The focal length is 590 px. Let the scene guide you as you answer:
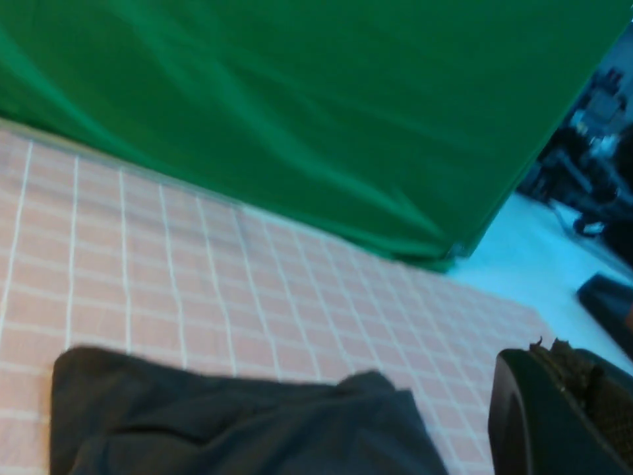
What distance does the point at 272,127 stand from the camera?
754 millimetres

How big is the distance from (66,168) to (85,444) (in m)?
0.35

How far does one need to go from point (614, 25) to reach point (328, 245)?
1.558 ft

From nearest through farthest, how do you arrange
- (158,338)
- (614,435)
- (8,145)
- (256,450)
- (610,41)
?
(614,435) → (256,450) → (158,338) → (8,145) → (610,41)

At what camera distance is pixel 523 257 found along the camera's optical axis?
4.250 feet

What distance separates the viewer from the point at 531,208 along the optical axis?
1.73m

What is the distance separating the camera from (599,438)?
0.287 feet

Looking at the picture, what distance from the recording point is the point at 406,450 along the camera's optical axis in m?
0.52

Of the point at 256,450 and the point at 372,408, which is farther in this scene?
the point at 372,408

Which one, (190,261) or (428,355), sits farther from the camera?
(428,355)

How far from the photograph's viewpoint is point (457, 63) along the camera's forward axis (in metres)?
0.77

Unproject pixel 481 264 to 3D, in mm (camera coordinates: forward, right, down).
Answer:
(1122, 311, 50)

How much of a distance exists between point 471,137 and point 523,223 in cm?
76.4

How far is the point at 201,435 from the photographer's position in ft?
1.41

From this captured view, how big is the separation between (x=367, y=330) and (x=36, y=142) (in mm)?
425

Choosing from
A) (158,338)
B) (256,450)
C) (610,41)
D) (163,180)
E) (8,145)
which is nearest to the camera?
(256,450)

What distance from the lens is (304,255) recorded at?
30.41 inches

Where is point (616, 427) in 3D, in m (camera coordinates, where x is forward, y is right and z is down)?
(0.091, 0.046, 0.029)

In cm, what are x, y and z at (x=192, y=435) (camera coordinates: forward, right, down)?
(42.5, -8.9, 14.2)

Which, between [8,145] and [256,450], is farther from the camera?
[8,145]

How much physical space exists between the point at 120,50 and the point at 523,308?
77.6 cm

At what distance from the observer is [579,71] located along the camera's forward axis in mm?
822

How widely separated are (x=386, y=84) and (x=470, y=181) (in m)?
0.23
